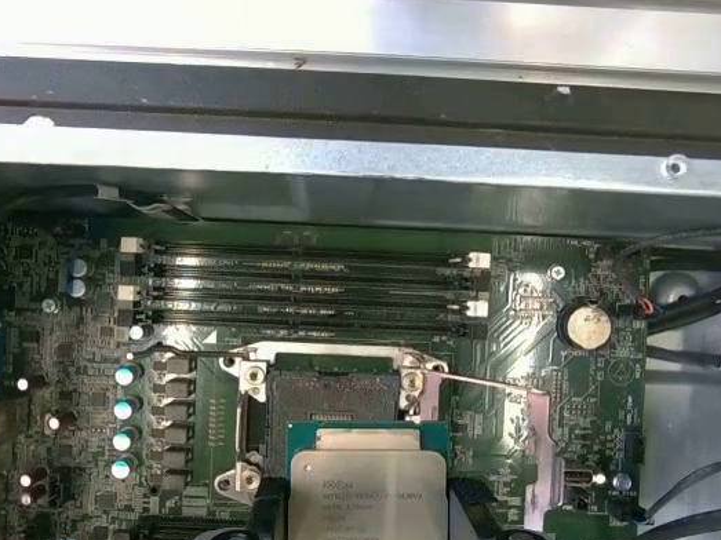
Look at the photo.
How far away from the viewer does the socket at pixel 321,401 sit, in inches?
approx. 9.6 in
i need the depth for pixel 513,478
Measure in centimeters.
approx. 25.1 cm
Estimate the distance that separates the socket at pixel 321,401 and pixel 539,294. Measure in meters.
approx. 0.111 m
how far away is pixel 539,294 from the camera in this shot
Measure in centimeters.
approx. 25.4 cm
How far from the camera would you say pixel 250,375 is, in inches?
approx. 9.5 in
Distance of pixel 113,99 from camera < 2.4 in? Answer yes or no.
no
